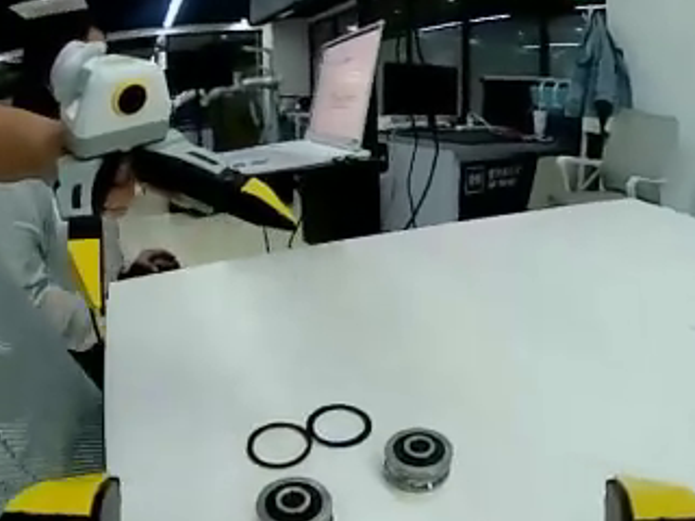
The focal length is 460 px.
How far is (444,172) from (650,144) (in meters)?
1.11

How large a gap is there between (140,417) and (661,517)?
13.10 inches

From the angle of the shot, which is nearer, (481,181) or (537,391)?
(537,391)

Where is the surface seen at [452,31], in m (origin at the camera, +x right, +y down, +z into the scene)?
(1.049, -2.296, 4.125)

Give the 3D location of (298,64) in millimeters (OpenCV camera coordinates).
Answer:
(-541, -2186, 4779)

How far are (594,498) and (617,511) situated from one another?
14.4 centimetres

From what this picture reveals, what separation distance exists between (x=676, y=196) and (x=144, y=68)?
245.6 centimetres

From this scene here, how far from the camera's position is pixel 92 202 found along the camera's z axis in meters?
0.29

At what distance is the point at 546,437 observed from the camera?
0.28 meters

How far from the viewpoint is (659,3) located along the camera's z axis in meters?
1.75

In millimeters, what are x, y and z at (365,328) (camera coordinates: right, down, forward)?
(18, 66, 442)

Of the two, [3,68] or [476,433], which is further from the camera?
[3,68]

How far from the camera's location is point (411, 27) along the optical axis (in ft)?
14.14

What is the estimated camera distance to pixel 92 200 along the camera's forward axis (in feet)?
0.95

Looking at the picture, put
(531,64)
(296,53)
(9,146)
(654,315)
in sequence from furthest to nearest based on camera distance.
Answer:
1. (296,53)
2. (531,64)
3. (654,315)
4. (9,146)

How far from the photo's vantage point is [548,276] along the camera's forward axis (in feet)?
1.83

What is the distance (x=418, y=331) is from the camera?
1.434 feet

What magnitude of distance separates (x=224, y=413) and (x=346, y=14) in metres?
4.69

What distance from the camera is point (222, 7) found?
455.3 cm

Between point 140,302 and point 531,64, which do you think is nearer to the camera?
point 140,302

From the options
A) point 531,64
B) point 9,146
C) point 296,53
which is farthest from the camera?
point 296,53

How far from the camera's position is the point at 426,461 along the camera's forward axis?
25.2cm

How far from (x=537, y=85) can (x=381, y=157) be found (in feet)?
7.54
